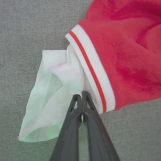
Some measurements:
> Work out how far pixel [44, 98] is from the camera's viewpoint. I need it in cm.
11.0 centimeters
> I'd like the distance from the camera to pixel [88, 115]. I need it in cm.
7.1 centimeters
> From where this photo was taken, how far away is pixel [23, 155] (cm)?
11.8 centimeters
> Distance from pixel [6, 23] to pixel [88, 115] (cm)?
14.8 centimeters
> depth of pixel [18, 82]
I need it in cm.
12.2 centimeters
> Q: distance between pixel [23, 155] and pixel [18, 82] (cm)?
7.9 centimeters
